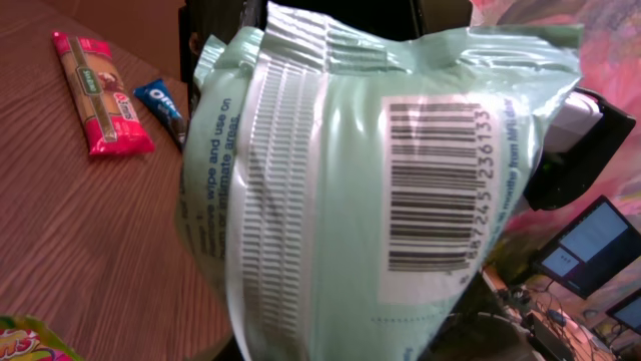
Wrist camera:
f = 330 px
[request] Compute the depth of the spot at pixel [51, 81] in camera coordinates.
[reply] 52.3 cm
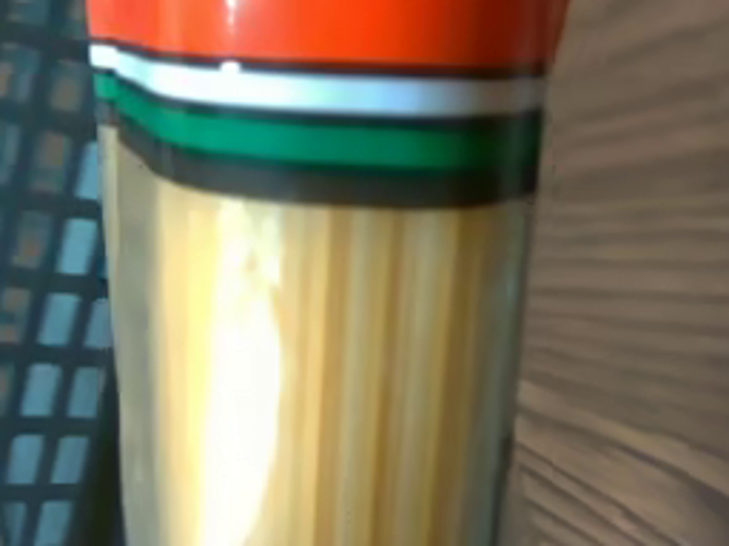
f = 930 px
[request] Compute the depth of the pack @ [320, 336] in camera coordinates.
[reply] 5.1 cm
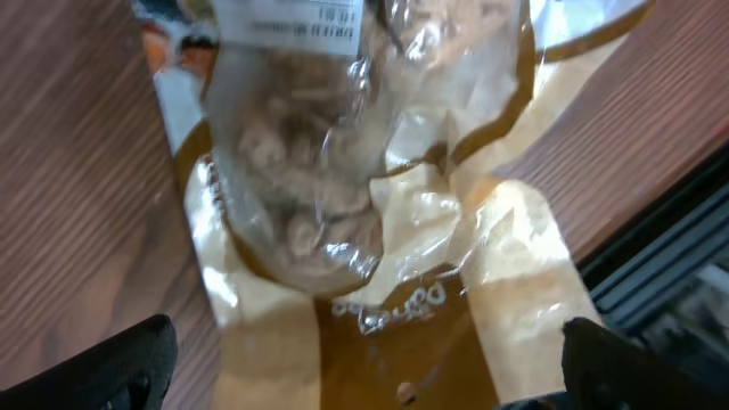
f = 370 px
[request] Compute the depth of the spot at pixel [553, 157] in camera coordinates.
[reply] 18.5 cm
